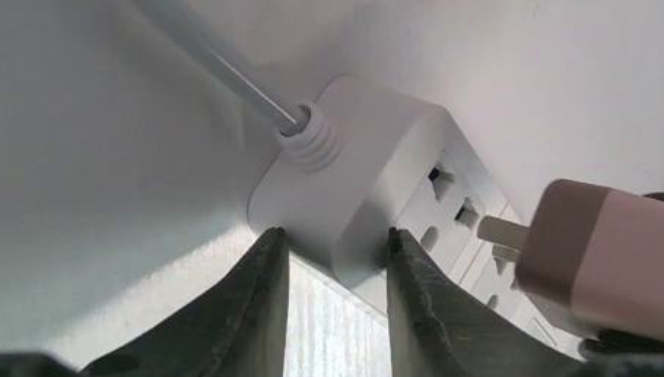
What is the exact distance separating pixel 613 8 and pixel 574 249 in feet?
0.566

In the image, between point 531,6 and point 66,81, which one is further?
point 531,6

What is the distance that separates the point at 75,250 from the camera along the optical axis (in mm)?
129

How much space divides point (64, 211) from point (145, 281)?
0.027m

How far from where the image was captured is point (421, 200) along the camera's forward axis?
0.497 feet

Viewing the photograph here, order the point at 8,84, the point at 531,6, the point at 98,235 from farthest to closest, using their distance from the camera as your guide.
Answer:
the point at 531,6 → the point at 98,235 → the point at 8,84

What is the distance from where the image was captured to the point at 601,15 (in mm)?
252

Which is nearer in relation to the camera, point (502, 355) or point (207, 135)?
point (502, 355)

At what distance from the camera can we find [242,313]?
93 millimetres

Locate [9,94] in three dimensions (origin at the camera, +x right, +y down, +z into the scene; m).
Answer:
(-0.057, -0.017, 0.111)

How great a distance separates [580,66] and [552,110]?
24mm

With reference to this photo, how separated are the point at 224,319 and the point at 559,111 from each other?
201 mm

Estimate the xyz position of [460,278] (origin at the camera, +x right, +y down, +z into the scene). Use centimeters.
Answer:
(3.5, 2.4, 17.0)

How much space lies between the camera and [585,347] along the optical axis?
0.135 m

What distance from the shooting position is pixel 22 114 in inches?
4.47

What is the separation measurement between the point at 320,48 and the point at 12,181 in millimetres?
76

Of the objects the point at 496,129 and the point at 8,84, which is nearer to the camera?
the point at 8,84

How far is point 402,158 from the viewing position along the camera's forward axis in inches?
5.64

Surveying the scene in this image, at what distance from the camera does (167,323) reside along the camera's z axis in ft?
0.298

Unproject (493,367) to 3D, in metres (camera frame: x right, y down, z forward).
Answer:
(0.018, 0.020, 0.070)

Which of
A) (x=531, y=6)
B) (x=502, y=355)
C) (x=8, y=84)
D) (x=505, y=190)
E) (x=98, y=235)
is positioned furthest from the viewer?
(x=505, y=190)

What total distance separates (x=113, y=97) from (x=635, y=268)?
0.106 meters

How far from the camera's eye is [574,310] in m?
0.125
